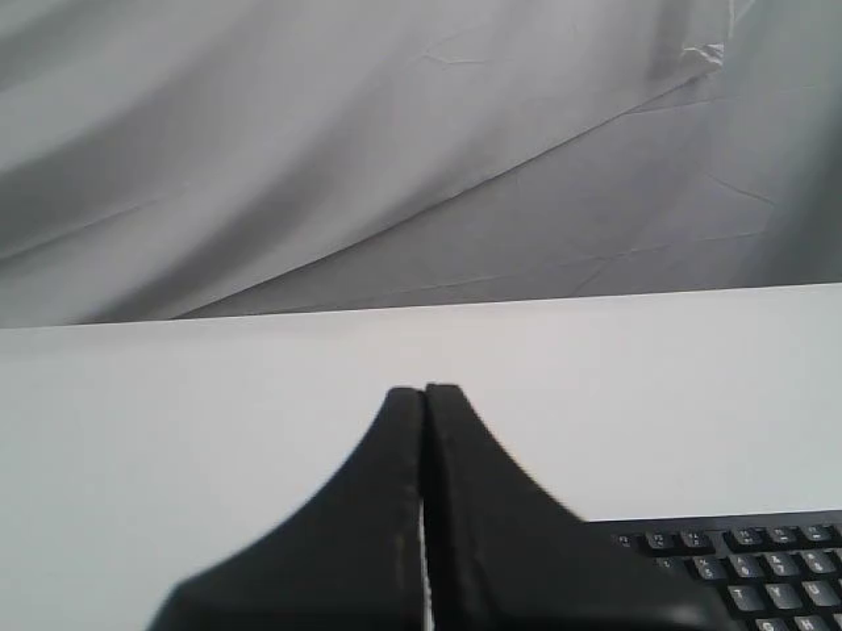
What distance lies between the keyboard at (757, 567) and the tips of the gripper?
It's 6.7in.
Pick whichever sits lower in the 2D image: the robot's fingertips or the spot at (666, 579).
In the 2D image, the spot at (666, 579) appears lower than the robot's fingertips.
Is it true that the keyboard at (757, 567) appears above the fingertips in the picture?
No.
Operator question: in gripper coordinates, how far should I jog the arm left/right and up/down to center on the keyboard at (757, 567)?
Move 4.5in right and 3.9in down.
